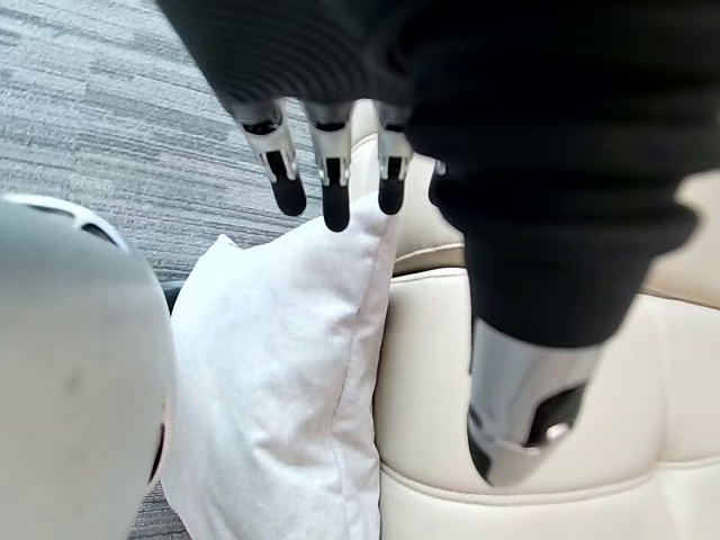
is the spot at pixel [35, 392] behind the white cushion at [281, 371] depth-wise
No
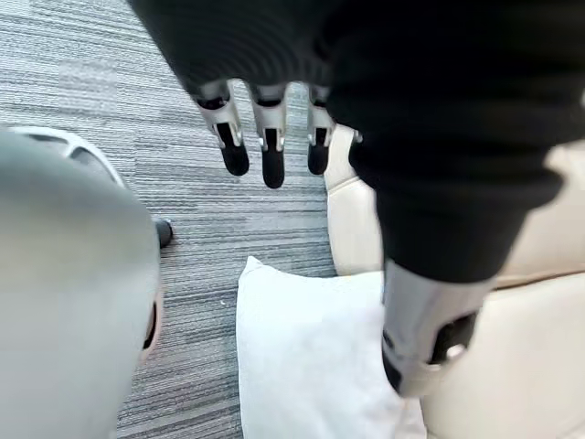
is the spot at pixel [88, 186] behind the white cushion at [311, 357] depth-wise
No
